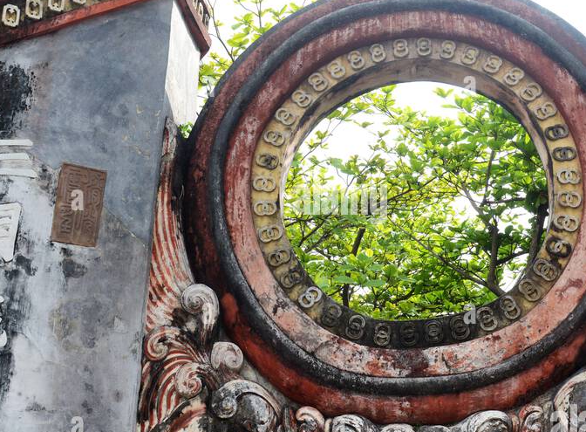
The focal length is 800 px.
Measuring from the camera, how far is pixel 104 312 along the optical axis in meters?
4.93

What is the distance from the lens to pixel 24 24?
558 centimetres

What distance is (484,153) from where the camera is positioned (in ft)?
28.1

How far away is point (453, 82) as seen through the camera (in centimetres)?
563

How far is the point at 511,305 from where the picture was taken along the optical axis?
499 centimetres

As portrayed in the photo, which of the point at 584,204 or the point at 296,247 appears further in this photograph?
the point at 296,247

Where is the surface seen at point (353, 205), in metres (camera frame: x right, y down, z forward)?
(0.63, -0.11, 8.19)

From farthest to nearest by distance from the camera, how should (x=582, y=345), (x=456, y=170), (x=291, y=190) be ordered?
(x=291, y=190) > (x=456, y=170) > (x=582, y=345)

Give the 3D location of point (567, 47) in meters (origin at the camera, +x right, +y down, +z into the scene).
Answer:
(1.85, -1.13, 5.33)

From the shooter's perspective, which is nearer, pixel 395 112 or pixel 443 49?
pixel 443 49

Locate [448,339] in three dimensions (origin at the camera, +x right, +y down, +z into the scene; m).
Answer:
(0.98, 0.78, 4.98)

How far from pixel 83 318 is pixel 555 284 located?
2.93 meters

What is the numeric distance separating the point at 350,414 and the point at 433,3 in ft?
9.25

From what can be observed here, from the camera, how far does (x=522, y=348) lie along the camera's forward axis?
4812 millimetres

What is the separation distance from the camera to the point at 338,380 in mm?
4888

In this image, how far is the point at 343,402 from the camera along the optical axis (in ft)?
16.0

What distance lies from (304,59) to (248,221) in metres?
1.20

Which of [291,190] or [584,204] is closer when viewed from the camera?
[584,204]

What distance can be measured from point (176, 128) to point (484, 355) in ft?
8.52

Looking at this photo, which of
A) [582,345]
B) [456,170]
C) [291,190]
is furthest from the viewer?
[291,190]

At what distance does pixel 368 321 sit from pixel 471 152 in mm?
4015

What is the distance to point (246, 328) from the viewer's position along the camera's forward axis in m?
5.10

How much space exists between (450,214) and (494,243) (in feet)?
8.69
